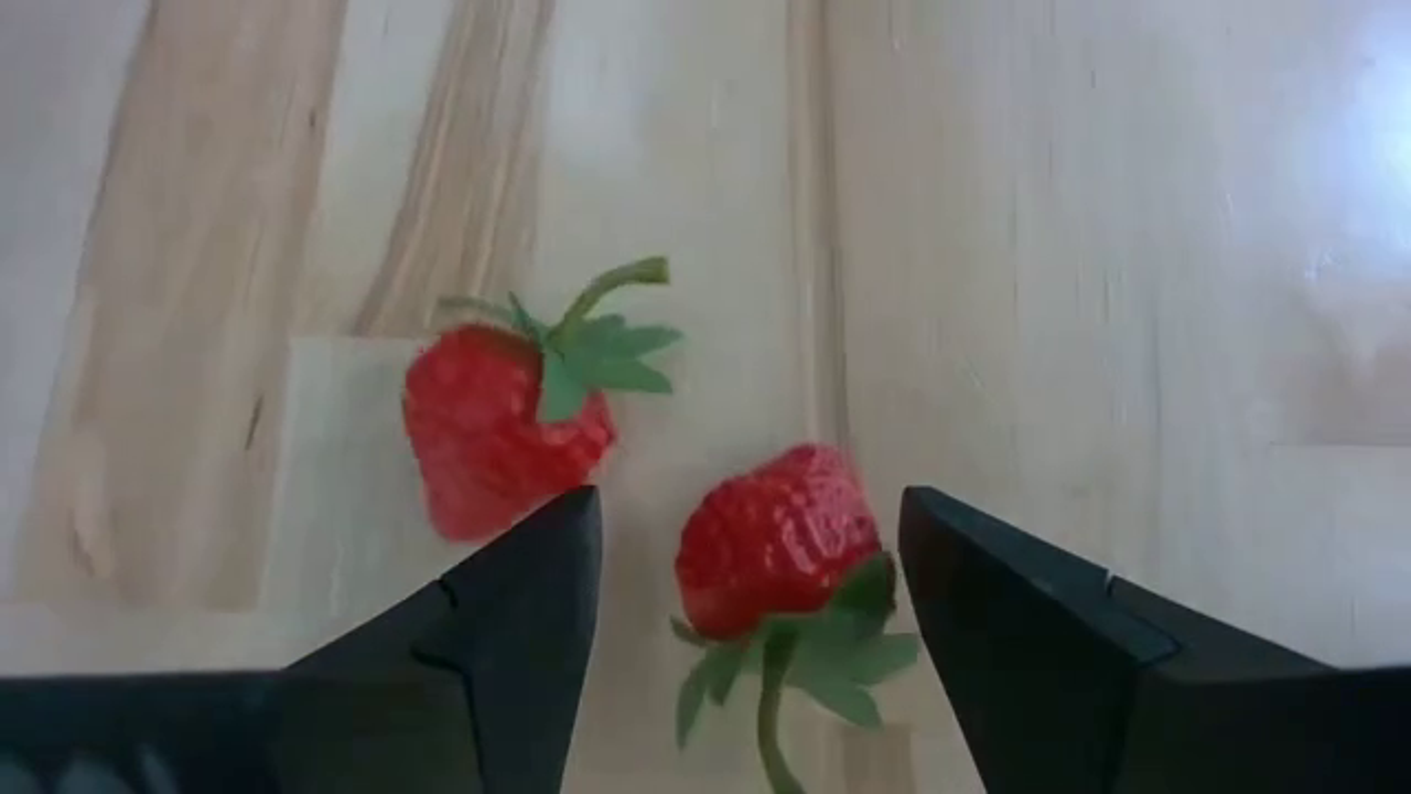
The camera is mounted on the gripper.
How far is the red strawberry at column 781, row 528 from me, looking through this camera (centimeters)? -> About 10.6 centimeters.
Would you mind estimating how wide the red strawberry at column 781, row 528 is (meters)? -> About 0.022 meters.
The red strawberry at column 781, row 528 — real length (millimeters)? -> About 31 millimeters.
